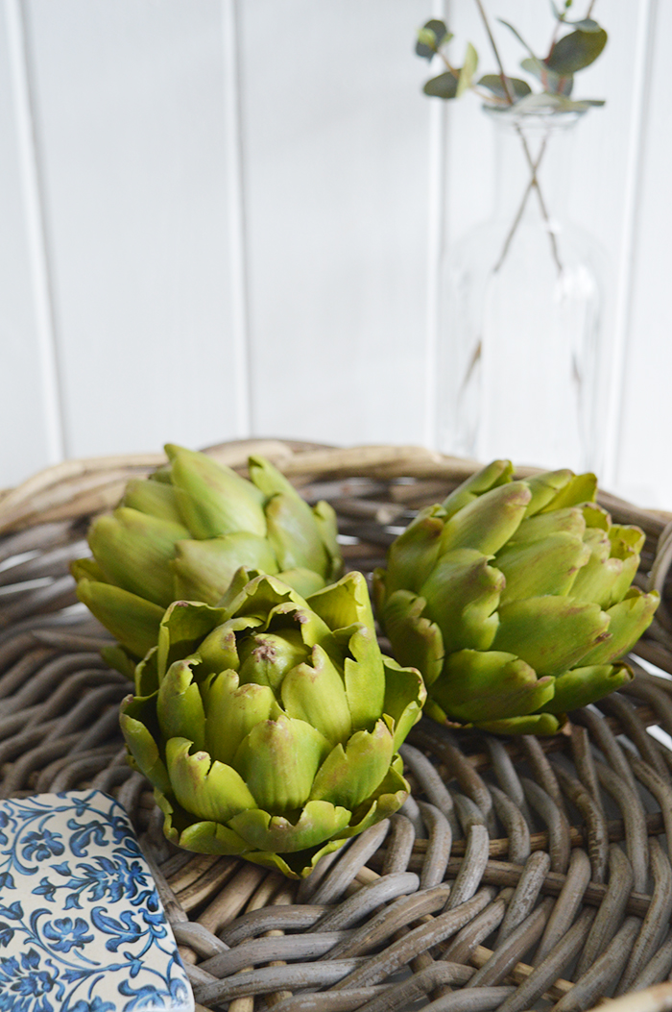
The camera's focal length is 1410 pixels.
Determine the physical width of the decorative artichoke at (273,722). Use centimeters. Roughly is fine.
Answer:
Just about 10 centimeters.
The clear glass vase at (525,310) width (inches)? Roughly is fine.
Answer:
Around 3 inches across.
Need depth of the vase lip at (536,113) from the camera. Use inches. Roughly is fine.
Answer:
The depth is 26 inches.
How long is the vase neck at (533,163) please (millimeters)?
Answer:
Roughly 53 millimeters.
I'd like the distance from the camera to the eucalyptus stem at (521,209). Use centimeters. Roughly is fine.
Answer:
It's about 71 centimeters away.
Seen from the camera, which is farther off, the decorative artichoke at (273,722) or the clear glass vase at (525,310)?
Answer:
The clear glass vase, it's more distant.
